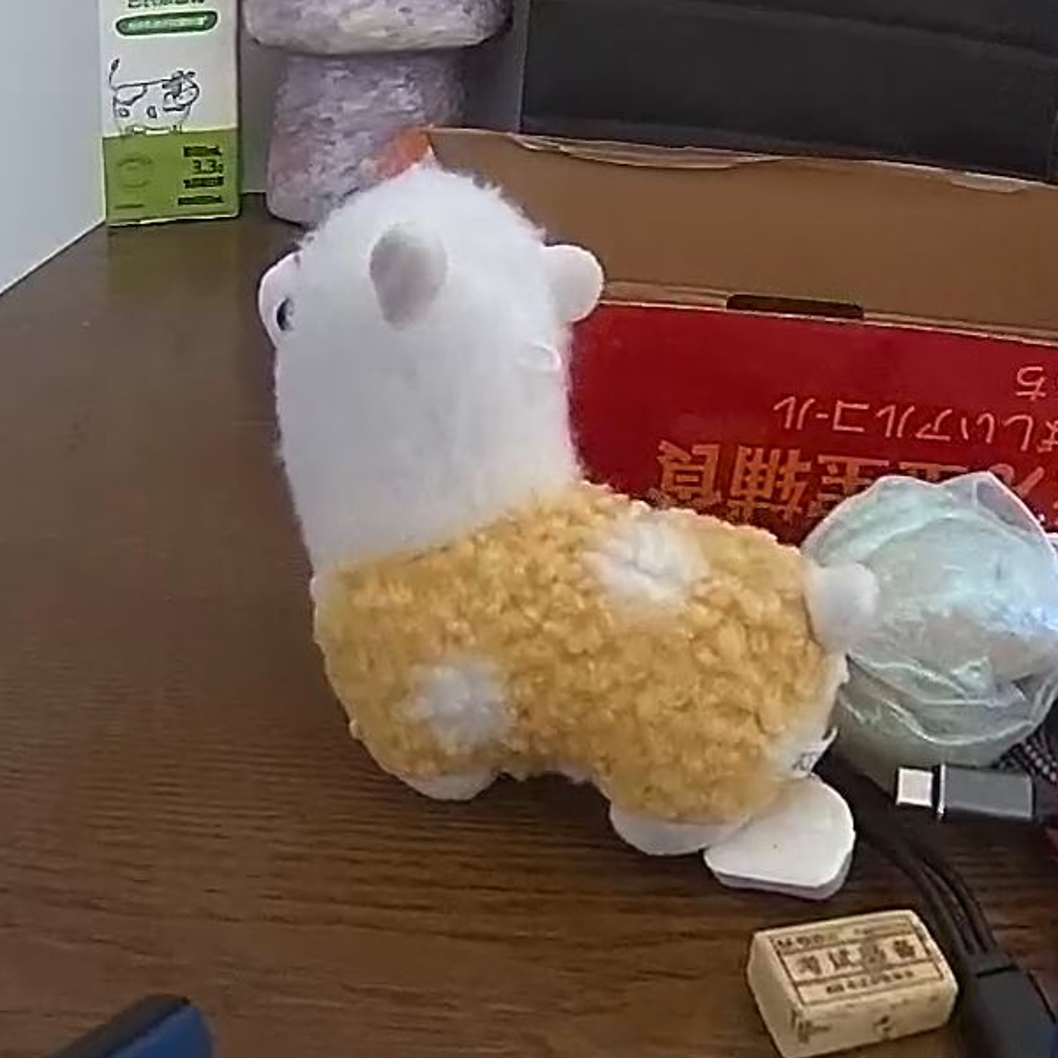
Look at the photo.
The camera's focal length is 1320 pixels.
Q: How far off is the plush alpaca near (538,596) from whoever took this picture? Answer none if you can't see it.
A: 0.229 m.
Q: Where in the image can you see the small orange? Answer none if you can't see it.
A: none
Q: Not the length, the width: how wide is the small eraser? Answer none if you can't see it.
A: 0.023 m.
